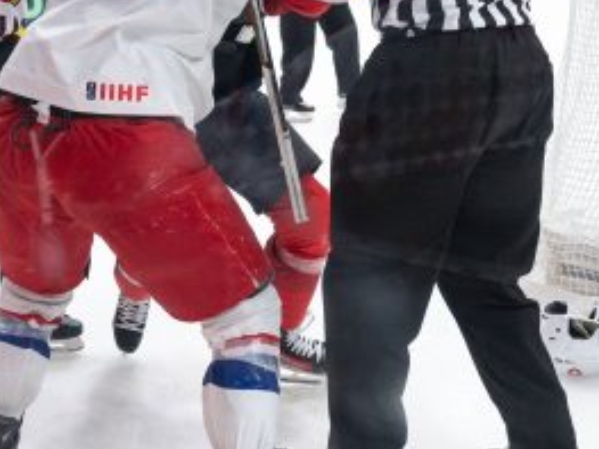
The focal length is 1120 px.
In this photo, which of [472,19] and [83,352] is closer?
[472,19]

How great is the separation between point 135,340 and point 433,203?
984mm

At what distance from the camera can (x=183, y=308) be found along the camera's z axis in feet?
4.33

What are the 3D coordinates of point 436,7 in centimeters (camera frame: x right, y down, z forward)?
(15, -24, 127)

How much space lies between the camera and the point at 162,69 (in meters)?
1.28

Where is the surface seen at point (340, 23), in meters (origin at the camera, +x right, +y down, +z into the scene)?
(0.06, -0.31, 1.71)

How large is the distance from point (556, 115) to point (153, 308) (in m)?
1.00

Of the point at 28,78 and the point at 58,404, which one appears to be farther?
the point at 58,404

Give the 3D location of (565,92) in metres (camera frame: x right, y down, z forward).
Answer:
(0.58, -0.29, 2.54)

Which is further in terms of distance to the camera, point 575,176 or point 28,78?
point 575,176

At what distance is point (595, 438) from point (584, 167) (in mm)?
913

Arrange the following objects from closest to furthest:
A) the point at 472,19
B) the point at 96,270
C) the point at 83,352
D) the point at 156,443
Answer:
the point at 472,19 < the point at 156,443 < the point at 83,352 < the point at 96,270

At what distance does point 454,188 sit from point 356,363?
282mm

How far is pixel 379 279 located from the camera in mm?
1354

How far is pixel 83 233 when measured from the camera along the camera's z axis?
1412 mm

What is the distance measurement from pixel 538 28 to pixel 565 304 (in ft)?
2.67

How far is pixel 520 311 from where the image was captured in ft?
5.01

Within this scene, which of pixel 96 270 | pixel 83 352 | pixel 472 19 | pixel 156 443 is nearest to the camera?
pixel 472 19

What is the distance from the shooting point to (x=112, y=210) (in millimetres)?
1276

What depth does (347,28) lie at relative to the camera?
164 centimetres

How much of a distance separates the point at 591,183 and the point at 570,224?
160mm

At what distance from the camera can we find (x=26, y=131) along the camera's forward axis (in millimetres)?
1332

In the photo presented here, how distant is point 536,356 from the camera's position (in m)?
1.55
